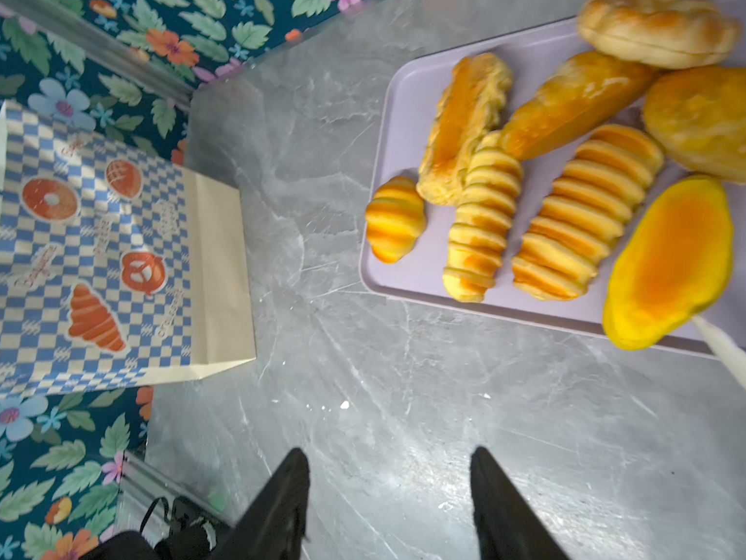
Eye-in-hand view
Q: How much should the hand move up or down, in its own frame, to line up with the lilac tray at (401, 96)?
A: Roughly 9.3 cm up.
Q: Quick one: is the fake bread at (583, 212) leftward of the tool tip? True or false?
A: False.
Q: Left or right of the gripper: the lilac tray at (401, 96)?
A: Right for the lilac tray at (401, 96).
Q: Along the line the hand is pointing, how far ahead of the fingertips does the lilac tray at (401, 96) lie?
A: 40.6 cm or so.
